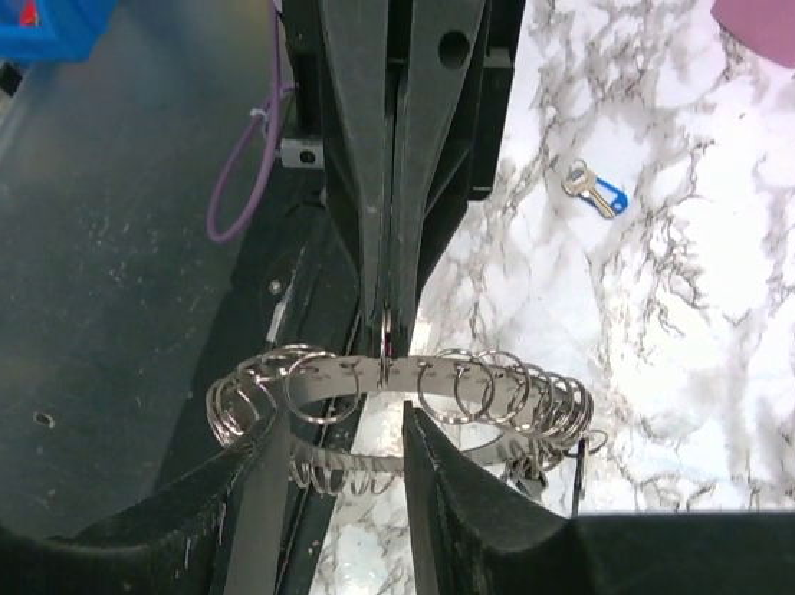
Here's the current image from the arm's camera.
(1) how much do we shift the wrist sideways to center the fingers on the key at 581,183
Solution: The left-right offset of the key at 581,183 with respect to the end effector is 18.4 cm right.
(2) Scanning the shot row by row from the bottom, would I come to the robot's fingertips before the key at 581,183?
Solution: Yes.
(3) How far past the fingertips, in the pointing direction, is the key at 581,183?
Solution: Projected onto the approach axis, the distance from the fingertips to the key at 581,183 comes to 32.0 cm.
